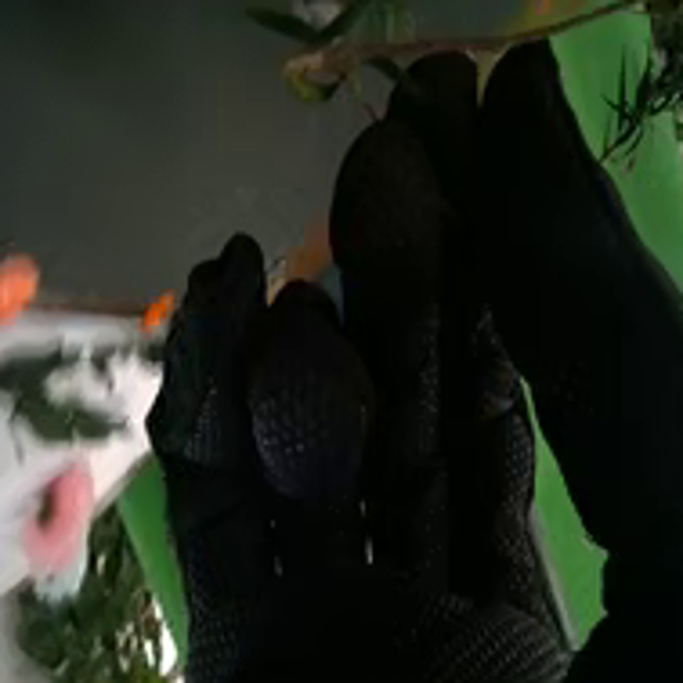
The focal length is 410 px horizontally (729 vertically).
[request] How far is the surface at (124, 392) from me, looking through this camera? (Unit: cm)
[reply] 26.2 cm.
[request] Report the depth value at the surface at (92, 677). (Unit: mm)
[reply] 2746 mm.
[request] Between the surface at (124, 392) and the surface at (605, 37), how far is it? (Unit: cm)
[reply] 141.5 cm.
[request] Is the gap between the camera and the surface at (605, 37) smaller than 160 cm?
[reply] Yes.
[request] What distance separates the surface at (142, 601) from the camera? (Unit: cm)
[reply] 294.1 cm.
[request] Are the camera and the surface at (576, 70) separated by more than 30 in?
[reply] Yes.
